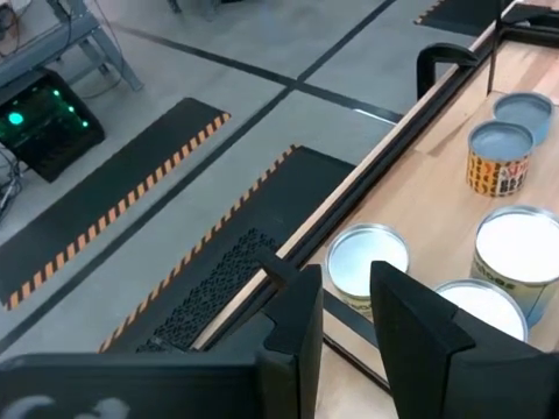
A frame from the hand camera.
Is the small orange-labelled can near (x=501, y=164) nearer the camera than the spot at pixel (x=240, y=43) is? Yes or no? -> Yes.
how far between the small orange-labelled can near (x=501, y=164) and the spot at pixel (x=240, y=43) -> Roughly 2.74 metres.
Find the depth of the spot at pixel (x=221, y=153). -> 2.07 metres.
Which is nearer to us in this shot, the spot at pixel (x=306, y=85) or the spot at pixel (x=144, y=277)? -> The spot at pixel (x=144, y=277) is closest.
